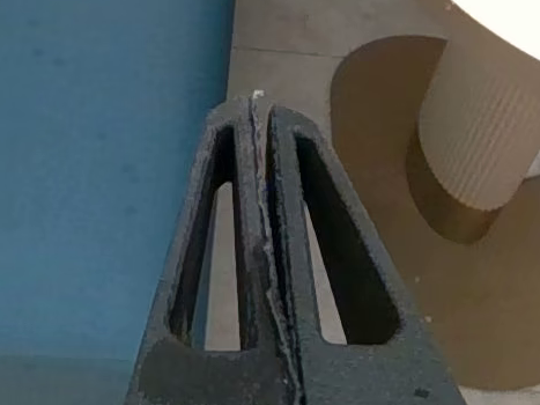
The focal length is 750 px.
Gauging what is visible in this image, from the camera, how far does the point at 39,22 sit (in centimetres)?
75.8

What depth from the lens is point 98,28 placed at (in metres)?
0.76

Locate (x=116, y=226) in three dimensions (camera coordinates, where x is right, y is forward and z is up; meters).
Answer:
(-0.128, 0.620, -0.019)

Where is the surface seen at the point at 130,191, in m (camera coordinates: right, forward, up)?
(-0.121, 0.643, 0.010)

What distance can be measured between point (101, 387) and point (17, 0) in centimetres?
42.9

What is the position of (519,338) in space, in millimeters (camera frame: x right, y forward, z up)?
(360, 1163, -196)

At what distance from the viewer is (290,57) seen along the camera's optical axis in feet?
4.91

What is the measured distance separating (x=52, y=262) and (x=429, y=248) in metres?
0.78

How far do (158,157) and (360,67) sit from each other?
0.89 m

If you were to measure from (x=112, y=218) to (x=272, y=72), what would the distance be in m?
0.89

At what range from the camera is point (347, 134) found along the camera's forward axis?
53.85 inches

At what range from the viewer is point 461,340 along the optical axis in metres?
1.15

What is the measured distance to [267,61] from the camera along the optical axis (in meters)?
1.48

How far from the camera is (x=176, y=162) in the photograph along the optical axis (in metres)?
0.67

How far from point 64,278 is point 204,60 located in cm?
28.1

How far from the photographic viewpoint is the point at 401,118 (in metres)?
1.41

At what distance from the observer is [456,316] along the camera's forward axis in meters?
1.17

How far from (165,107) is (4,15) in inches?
8.43
